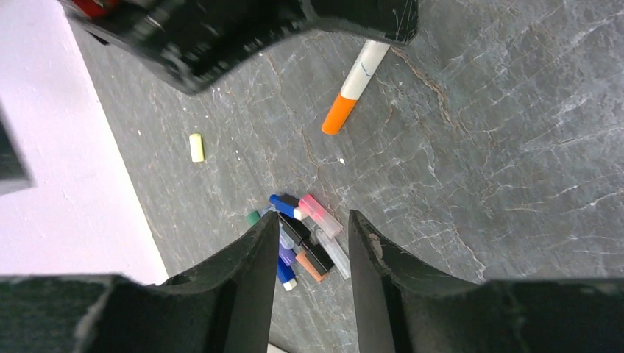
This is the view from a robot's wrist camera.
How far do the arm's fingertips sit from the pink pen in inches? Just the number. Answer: 4.0
